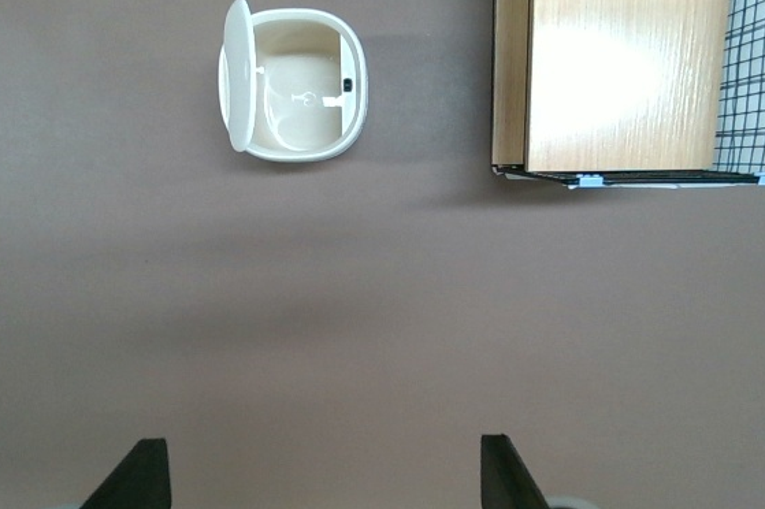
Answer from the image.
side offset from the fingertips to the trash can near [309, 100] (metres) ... left 0.04
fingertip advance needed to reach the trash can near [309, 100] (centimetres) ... 37
